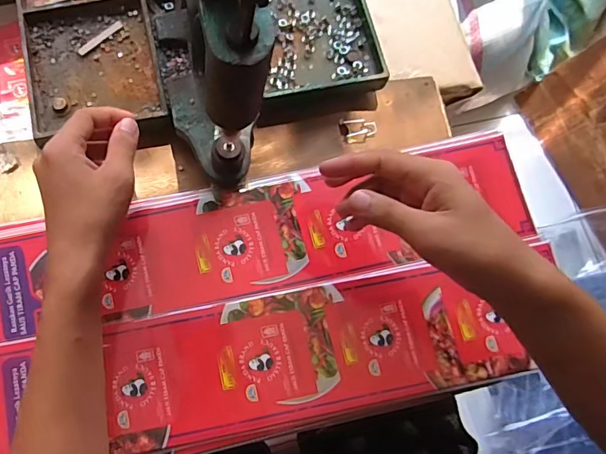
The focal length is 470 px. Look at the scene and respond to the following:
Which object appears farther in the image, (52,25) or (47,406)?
(52,25)

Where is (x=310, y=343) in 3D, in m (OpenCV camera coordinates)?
(0.003, 0.104, 0.417)

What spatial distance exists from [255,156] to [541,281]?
26.9 centimetres

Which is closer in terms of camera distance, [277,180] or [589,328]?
[589,328]

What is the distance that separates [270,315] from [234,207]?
107 millimetres

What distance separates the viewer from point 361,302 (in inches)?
17.28

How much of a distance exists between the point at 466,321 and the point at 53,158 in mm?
382

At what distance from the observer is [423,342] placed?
17.49 inches

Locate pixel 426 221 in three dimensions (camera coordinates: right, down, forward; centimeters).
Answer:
(7.7, -0.3, 33.3)

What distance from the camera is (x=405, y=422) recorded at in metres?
0.521

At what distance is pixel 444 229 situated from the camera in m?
0.328

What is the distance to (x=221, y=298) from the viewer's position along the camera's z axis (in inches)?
16.44

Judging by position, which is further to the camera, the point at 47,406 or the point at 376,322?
the point at 376,322

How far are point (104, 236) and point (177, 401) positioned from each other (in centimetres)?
15.9

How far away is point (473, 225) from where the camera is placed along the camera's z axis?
1.093ft

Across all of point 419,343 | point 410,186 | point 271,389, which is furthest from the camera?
point 419,343

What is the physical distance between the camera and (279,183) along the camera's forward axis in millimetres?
456

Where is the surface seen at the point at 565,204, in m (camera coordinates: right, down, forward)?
(0.690, -0.055, 1.452)

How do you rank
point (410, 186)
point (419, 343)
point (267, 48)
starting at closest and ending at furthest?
1. point (267, 48)
2. point (410, 186)
3. point (419, 343)

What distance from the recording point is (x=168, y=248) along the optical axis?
1.366 ft

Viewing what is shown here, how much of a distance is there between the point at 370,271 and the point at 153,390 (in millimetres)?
226

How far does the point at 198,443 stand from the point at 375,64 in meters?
0.406

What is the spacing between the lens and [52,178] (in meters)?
0.313
